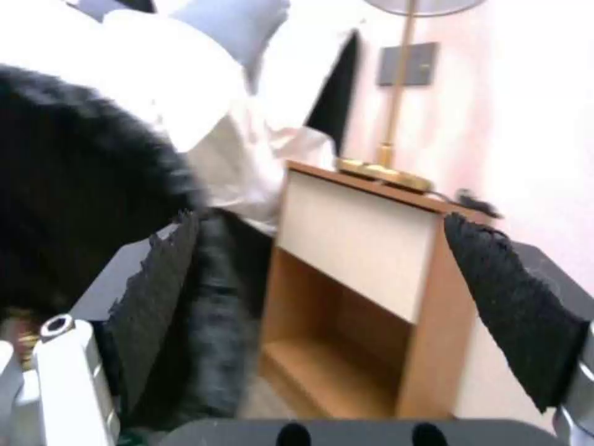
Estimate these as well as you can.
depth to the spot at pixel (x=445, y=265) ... 20.8 in.
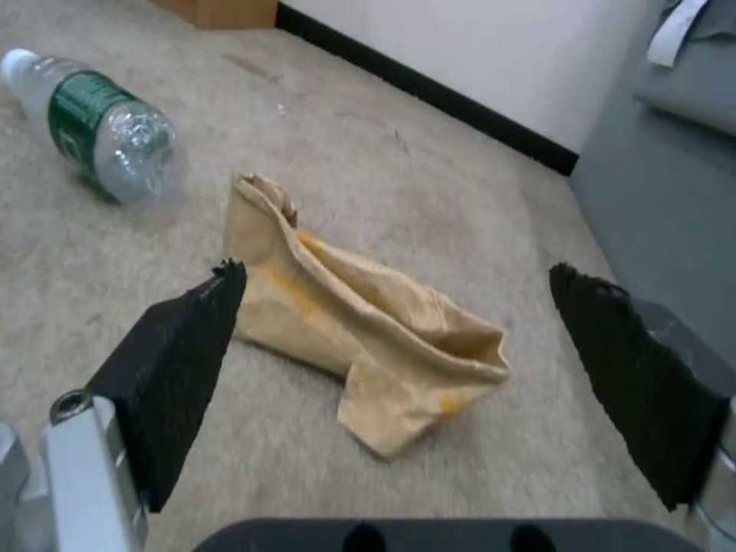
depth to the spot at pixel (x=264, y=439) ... 7.8 in.
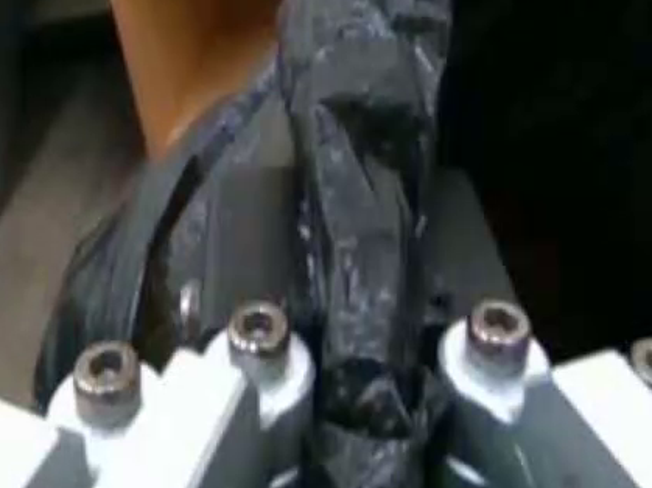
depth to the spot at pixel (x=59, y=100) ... 37.8 in.
